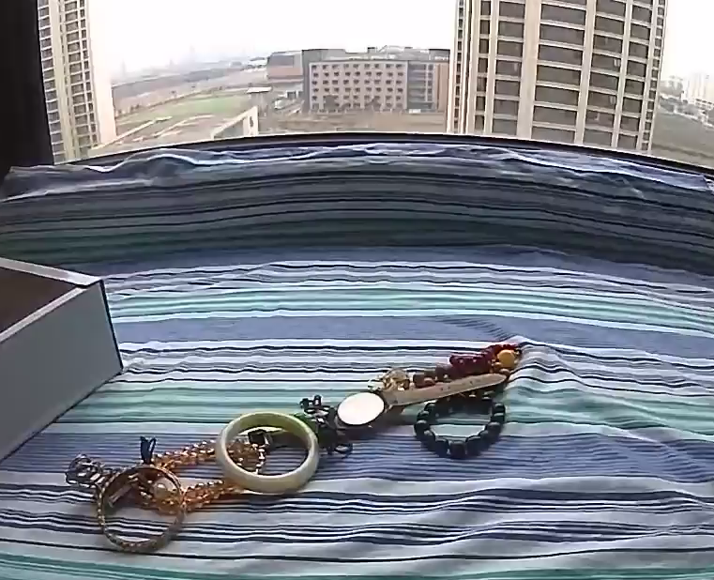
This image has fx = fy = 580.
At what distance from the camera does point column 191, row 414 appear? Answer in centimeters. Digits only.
47.1
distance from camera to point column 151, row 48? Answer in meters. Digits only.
0.895
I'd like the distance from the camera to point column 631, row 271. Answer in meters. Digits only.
0.742
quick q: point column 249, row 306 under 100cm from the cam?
Yes
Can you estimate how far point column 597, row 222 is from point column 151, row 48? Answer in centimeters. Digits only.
76.9
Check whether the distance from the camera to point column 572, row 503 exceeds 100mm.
Yes
